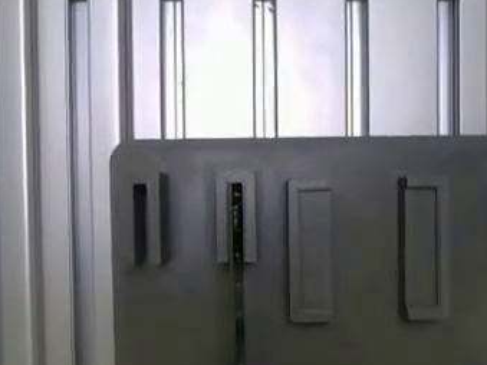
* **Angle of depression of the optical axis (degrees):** 86 deg
